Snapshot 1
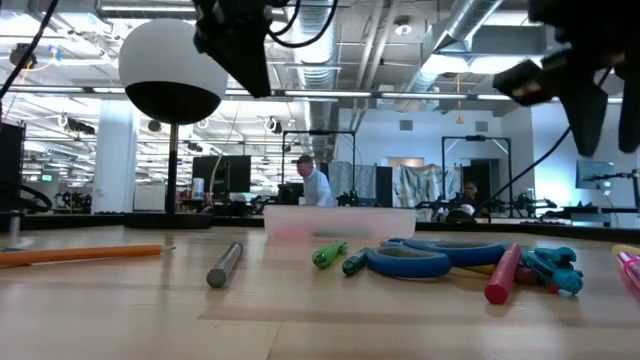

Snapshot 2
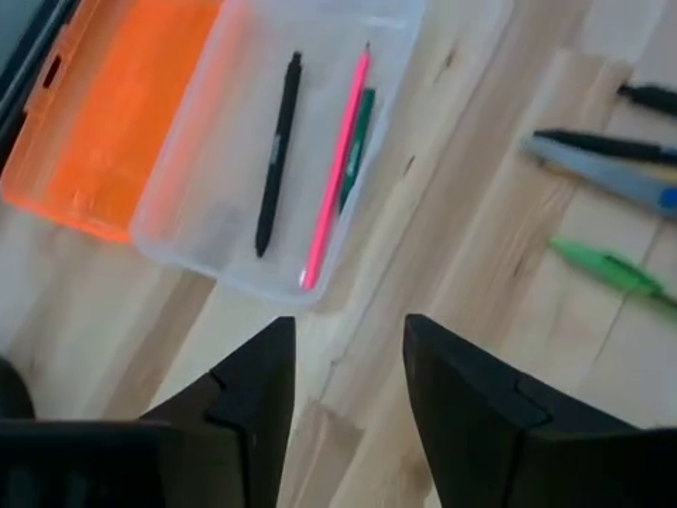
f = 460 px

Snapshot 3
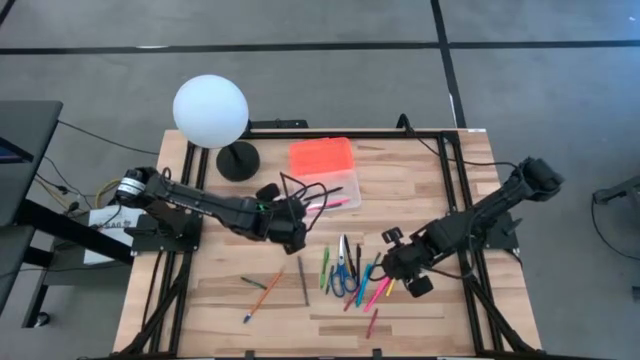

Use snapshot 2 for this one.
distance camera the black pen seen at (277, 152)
302 mm
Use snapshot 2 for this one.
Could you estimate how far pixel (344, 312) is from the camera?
279 mm
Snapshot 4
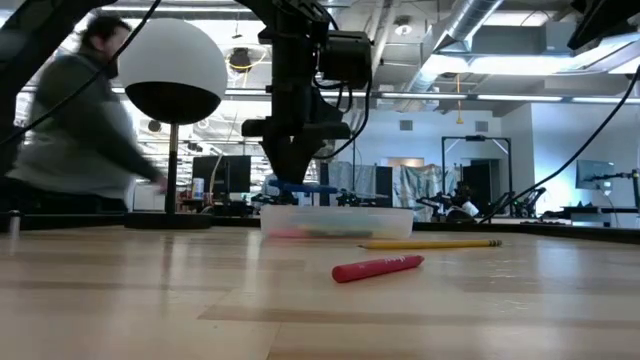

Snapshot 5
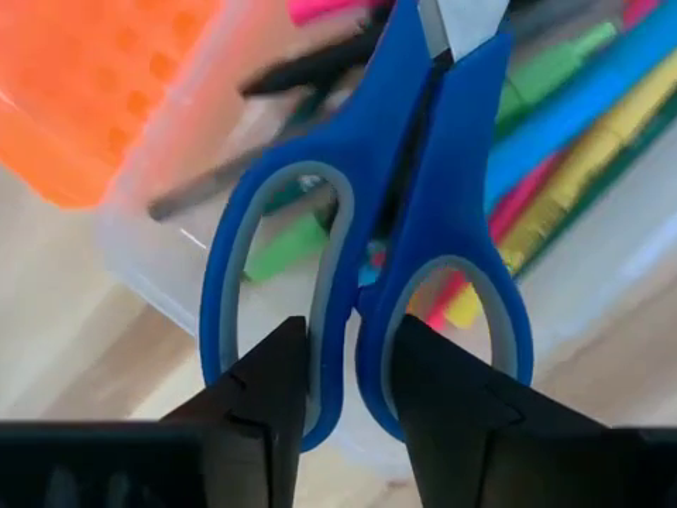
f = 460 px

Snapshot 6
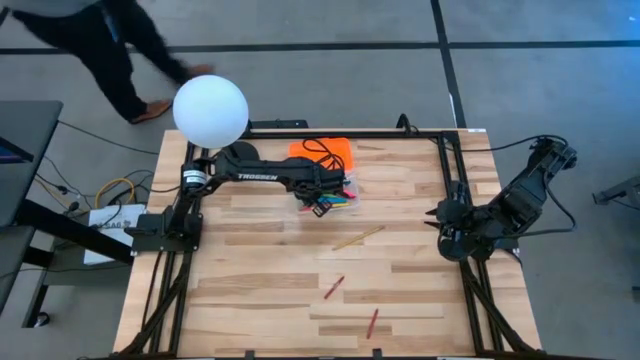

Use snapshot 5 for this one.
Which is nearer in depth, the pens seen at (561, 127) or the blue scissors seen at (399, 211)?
The blue scissors
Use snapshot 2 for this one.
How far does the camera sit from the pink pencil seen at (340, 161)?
294 mm
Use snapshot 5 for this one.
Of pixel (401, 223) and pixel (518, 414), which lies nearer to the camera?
Pixel (518, 414)
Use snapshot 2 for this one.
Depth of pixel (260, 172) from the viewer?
311 mm
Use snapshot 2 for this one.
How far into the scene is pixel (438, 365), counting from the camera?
83 mm
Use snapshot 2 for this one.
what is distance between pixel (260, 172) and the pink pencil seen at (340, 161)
58 mm
